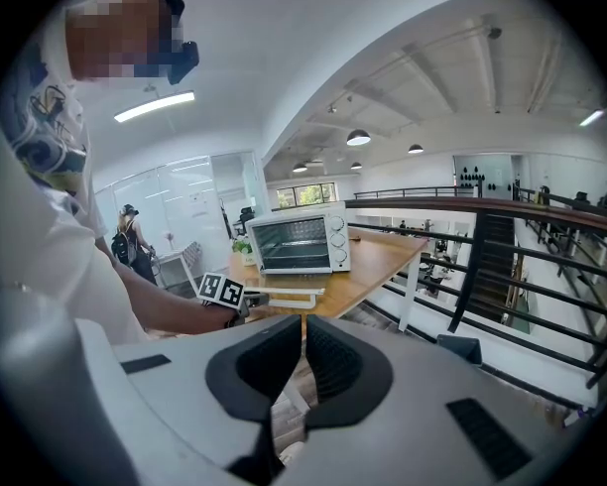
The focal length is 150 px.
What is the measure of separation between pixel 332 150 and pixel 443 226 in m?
4.749

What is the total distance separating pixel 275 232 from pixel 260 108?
3.533 metres

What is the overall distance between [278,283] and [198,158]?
344.9 centimetres

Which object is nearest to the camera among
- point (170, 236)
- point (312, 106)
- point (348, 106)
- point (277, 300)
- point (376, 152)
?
point (277, 300)

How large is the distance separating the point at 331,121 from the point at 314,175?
2158 mm

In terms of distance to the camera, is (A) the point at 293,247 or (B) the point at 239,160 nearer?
(A) the point at 293,247

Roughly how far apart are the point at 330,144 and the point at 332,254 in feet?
18.850

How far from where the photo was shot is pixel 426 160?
3.853m

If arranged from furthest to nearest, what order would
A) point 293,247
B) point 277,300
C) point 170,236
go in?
point 170,236 → point 293,247 → point 277,300

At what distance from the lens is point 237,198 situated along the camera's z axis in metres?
3.633

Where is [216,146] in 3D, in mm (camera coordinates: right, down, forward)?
(-1864, -2054, 2615)

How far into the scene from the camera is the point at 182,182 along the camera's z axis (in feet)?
8.389

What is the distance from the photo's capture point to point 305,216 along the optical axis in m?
0.539

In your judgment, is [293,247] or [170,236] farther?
[170,236]

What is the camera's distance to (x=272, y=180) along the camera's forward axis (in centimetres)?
484.0

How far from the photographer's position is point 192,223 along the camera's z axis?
9.188 feet

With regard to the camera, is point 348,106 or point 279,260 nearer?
point 279,260

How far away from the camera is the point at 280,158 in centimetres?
478.7

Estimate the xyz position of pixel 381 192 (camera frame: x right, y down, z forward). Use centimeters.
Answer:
(327.1, -211.1, 567.8)

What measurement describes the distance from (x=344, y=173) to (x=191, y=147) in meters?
5.346

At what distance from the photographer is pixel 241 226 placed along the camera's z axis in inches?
154.27

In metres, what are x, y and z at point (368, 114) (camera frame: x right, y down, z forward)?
(1.827, -3.661, 3.252)

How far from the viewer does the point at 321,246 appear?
23.40 inches
